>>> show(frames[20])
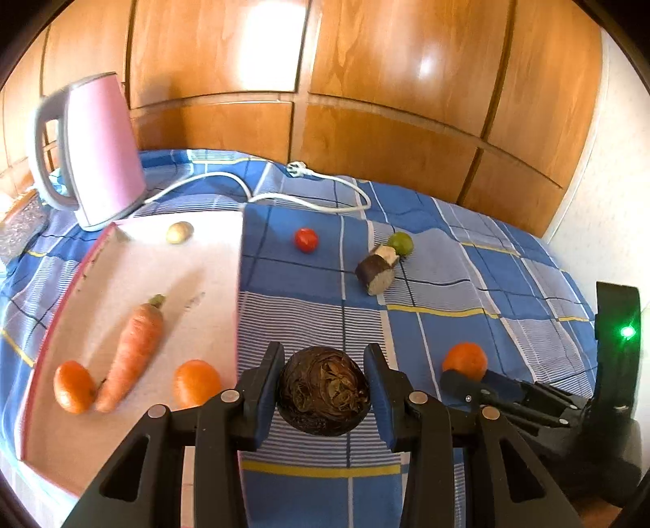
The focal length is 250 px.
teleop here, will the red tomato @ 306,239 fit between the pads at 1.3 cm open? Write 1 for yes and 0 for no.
0
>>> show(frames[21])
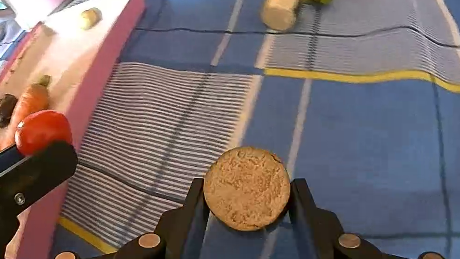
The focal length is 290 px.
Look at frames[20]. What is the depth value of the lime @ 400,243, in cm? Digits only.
29.7
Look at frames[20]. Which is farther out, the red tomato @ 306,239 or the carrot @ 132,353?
red tomato
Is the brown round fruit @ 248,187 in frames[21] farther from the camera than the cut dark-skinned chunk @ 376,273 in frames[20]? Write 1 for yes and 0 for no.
0
